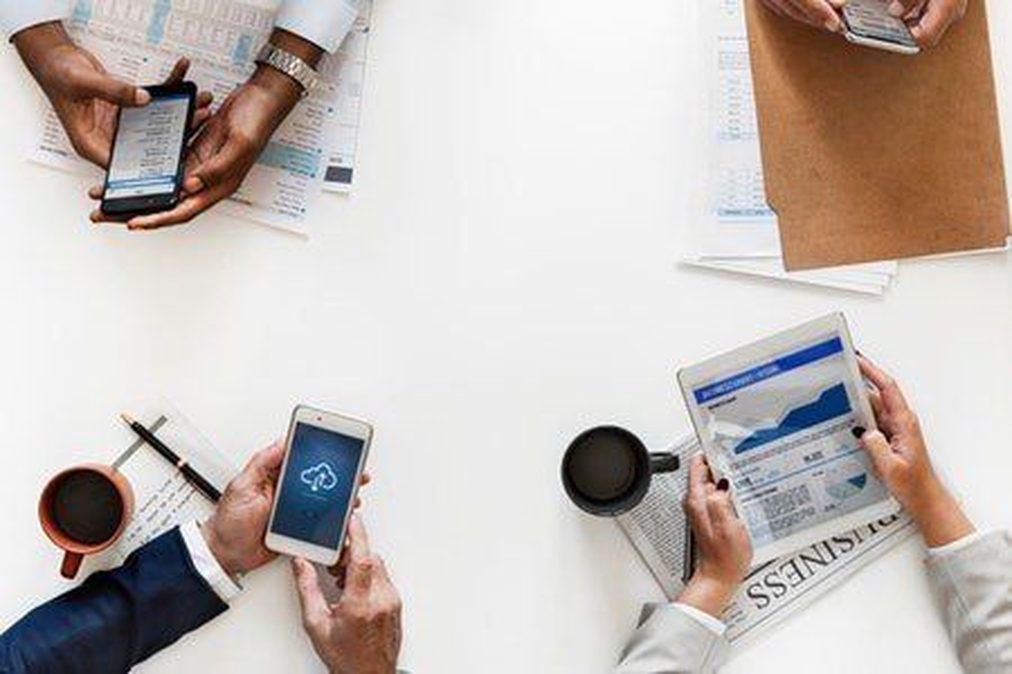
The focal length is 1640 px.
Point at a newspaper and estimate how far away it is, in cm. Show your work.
Location: (763, 580)
Edges: (619, 526), (900, 542)
Size in the image = sqrt((900 - 619)^2 + (542 - 526)^2) = 281 px
Actual size: about 26.8 cm
Distance from the camera = focal length * actual size / size in the image = 1640 * 26.8 / 281 = 156.4 cm
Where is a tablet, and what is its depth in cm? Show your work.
Location: (790, 436)
Edges: (763, 340), (817, 542)
Size in the image = sqrt((817 - 763)^2 + (542 - 340)^2) = 209 px
Actual size: about 19.8 cm
Distance from the camera = focal length * actual size / size in the image = 1640 * 19.8 / 209 = 155.4 cm
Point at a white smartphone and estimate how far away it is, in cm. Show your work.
Location: (318, 484)
Edges: (300, 556), (333, 414)
Size in the image = sqrt((333 - 300)^2 + (556 - 414)^2) = 146 px
Actual size: about 13.6 cm
Distance from the camera = focal length * actual size / size in the image = 1640 * 13.6 / 146 = 152.8 cm
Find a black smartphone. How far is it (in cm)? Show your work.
Location: (149, 153)
Edges: (124, 216), (183, 82)
Size in the image = sqrt((183 - 124)^2 + (216 - 82)^2) = 146 px
Actual size: about 13.8 cm
Distance from the camera = focal length * actual size / size in the image = 1640 * 13.8 / 146 = 155.0 cm
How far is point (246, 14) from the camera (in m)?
1.595
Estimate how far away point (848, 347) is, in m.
1.526
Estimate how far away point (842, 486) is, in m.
1.557
